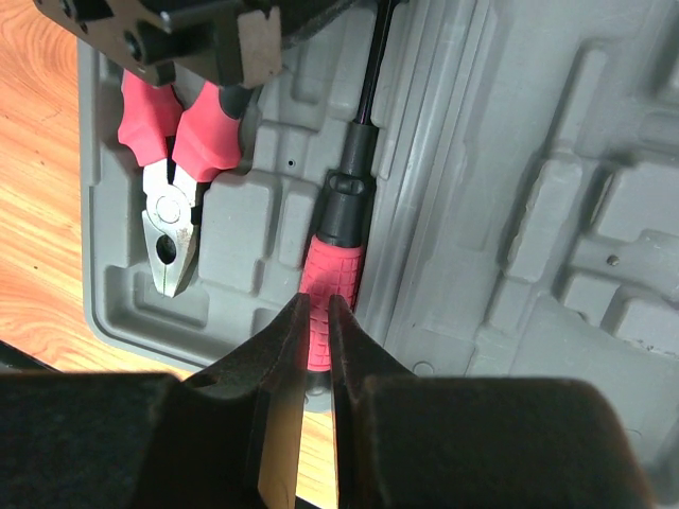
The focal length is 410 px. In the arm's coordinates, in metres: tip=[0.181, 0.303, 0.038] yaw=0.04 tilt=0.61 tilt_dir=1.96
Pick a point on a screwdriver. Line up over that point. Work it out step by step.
Screwdriver: at (333, 264)
Going straight down, the gripper lands at: (318, 305)
Error right in the picture ~ 0.005 m
Error up in the picture ~ 0.016 m
Picture right, in the arm's axes = (cos(yaw), sin(yaw)) = (cos(0.04), sin(0.04)) = (0.999, 0.040)
Picture up, in the arm's axes = (-sin(yaw), cos(yaw)) = (-0.040, 0.999)
Move = error right * picture right + error up * picture up = 0.005 * (0.999, 0.040) + 0.016 * (-0.040, 0.999) = (0.004, 0.016) m
Target = tip + move = (0.181, 0.303) + (0.004, 0.016) = (0.185, 0.319) m
Distance to move = sqrt(0.004**2 + 0.016**2) = 0.016 m
Lined up before the move (within 0.02 m)? 0.016 < 0.02, so yes
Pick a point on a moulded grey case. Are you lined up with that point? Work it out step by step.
Moulded grey case: at (522, 257)
Going straight down, the gripper lands at: (318, 305)
Error right in the picture ~ 0.068 m
Error up in the picture ~ 0.020 m
Picture right, in the arm's axes = (cos(yaw), sin(yaw)) = (cos(0.04), sin(0.04)) = (0.999, 0.040)
Picture up, in the arm's axes = (-sin(yaw), cos(yaw)) = (-0.040, 0.999)
Move = error right * picture right + error up * picture up = 0.068 * (0.999, 0.040) + 0.020 * (-0.040, 0.999) = (0.067, 0.023) m
Target = tip + move = (0.181, 0.303) + (0.067, 0.023) = (0.248, 0.326) m
Distance to move = sqrt(0.067**2 + 0.023**2) = 0.071 m
Lined up (within 0.02 m)? 0.071 >= 0.02, so no
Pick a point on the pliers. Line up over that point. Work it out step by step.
Pliers: at (202, 133)
Going straight down, the gripper lands at: (318, 305)
Error right in the picture ~ -0.042 m
Error up in the picture ~ 0.060 m
Picture right, in the arm's axes = (cos(yaw), sin(yaw)) = (cos(0.04), sin(0.04)) = (0.999, 0.040)
Picture up, in the arm's axes = (-sin(yaw), cos(yaw)) = (-0.040, 0.999)
Move = error right * picture right + error up * picture up = -0.042 * (0.999, 0.040) + 0.060 * (-0.040, 0.999) = (-0.044, 0.058) m
Target = tip + move = (0.181, 0.303) + (-0.044, 0.058) = (0.137, 0.361) m
Distance to move = sqrt((-0.044)**2 + 0.058**2) = 0.073 m
Lined up before the move (within 0.02 m)? 0.073 >= 0.02, so no
